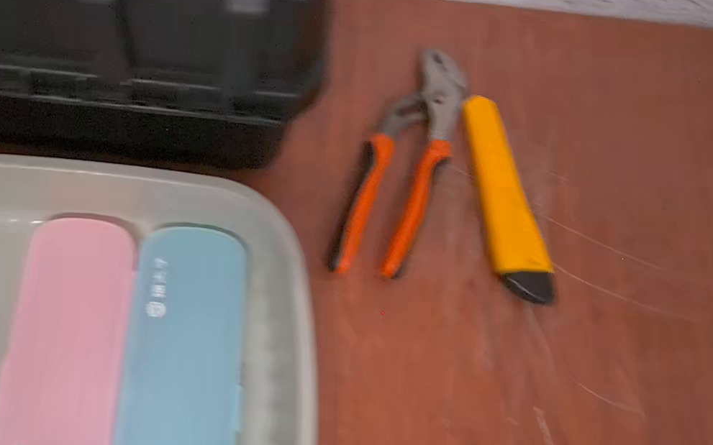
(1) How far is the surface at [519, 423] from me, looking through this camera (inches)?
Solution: The surface at [519, 423] sits about 14.7 in away.
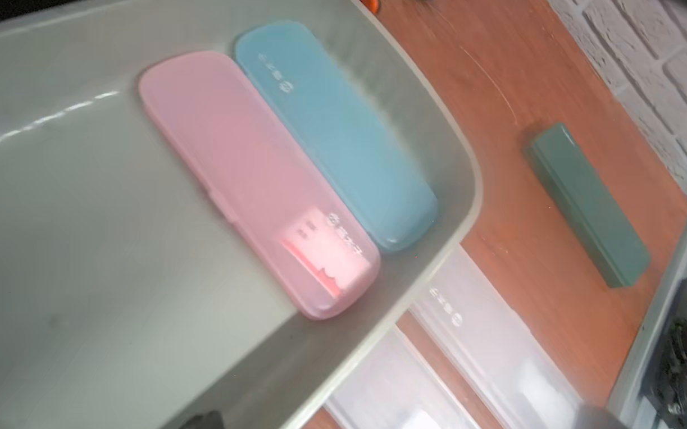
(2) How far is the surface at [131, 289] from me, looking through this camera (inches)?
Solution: The surface at [131, 289] sits about 10.2 in away.
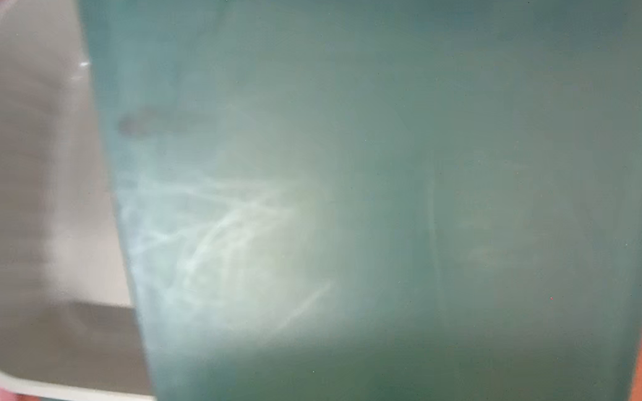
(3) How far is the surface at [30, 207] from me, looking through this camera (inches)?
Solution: The surface at [30, 207] sits about 14.5 in away.
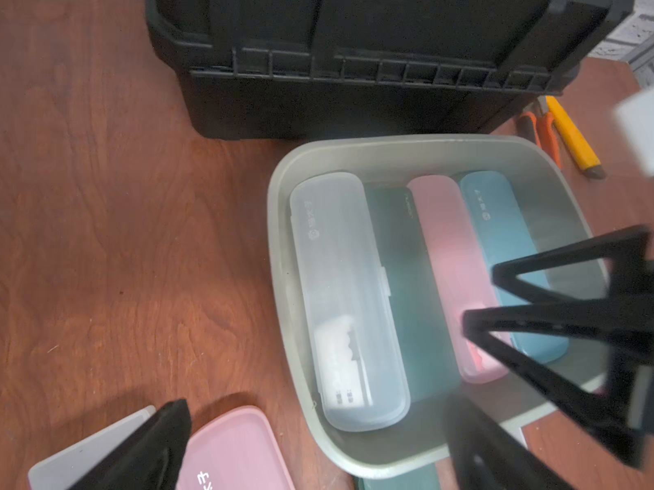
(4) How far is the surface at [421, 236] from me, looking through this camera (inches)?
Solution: The surface at [421, 236] sits about 11.8 in away.
